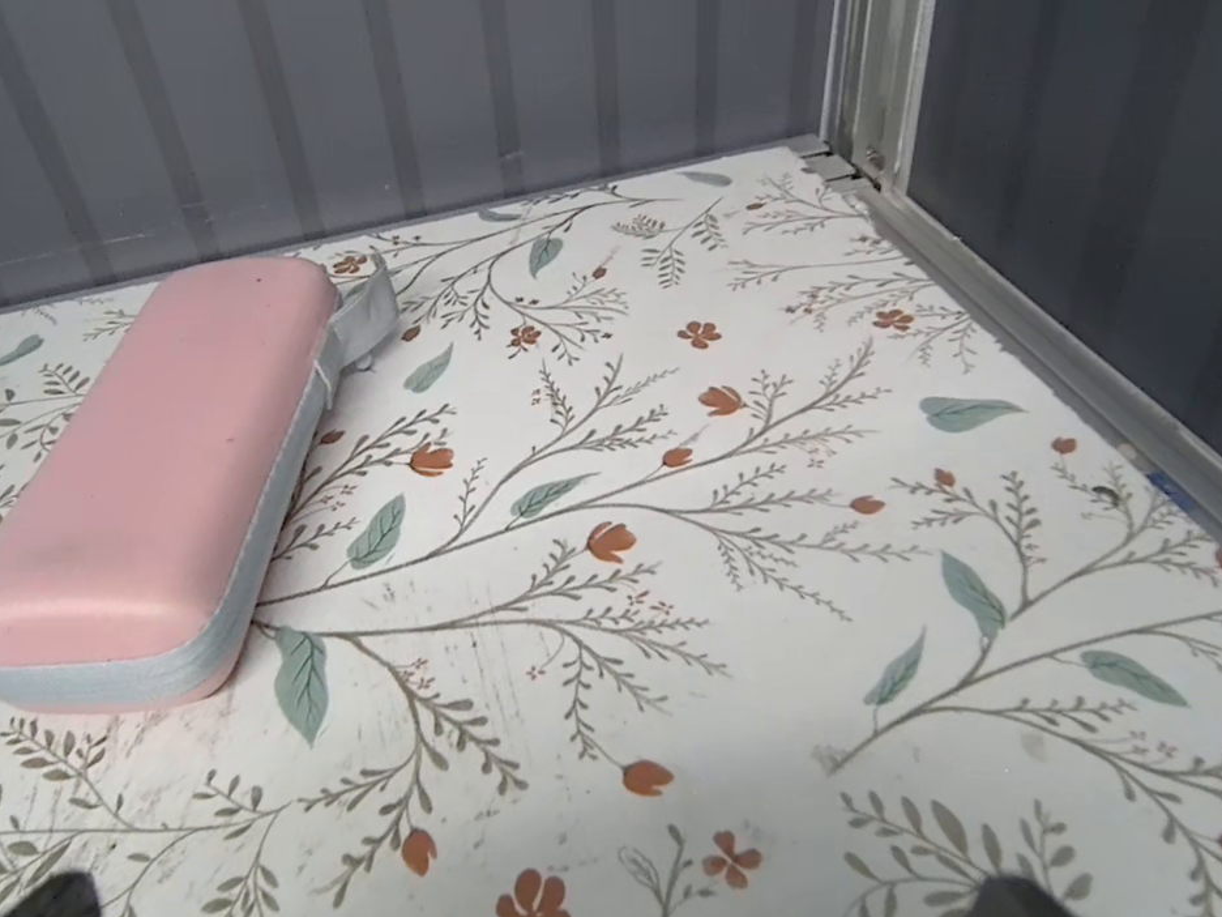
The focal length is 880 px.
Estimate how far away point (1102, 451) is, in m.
0.292
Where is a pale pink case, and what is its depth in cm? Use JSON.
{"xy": [109, 588], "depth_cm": 22.8}
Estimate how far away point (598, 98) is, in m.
0.466
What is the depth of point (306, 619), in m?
0.268
